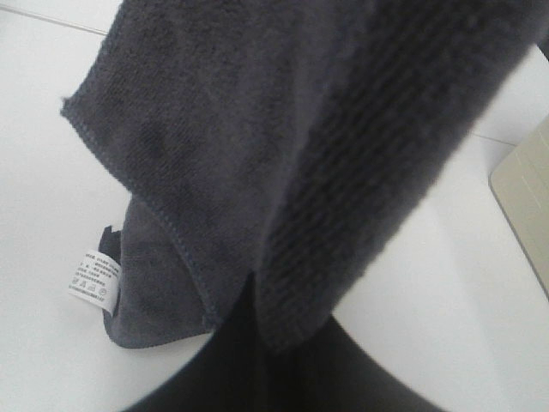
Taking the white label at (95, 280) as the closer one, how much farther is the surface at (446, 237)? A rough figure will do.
approx. 15 centimeters

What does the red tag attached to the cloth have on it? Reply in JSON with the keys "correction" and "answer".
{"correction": "The tag is white, not red.", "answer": "It has small printed text and symbols."}

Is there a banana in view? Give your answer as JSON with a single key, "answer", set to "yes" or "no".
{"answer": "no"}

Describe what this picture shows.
A dark grey cloth is bunched up close to the camera above a white surface, with part of a beige object at the right edge.

